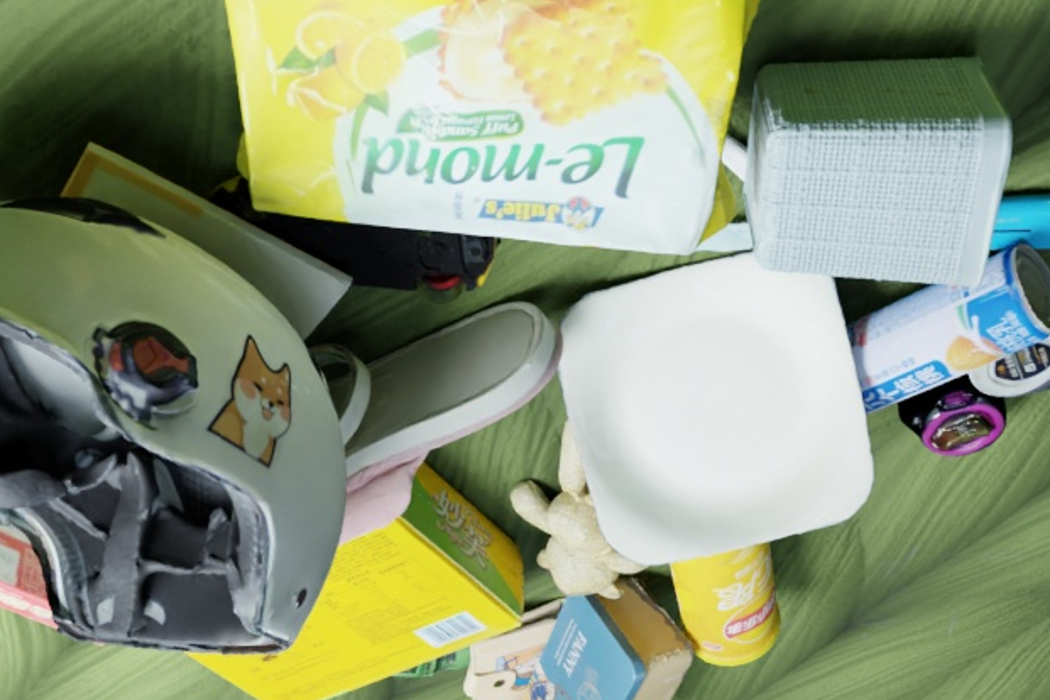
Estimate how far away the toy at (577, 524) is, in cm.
99.8
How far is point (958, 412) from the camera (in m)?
0.933
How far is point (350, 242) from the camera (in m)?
0.784
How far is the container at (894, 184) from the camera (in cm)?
75.8
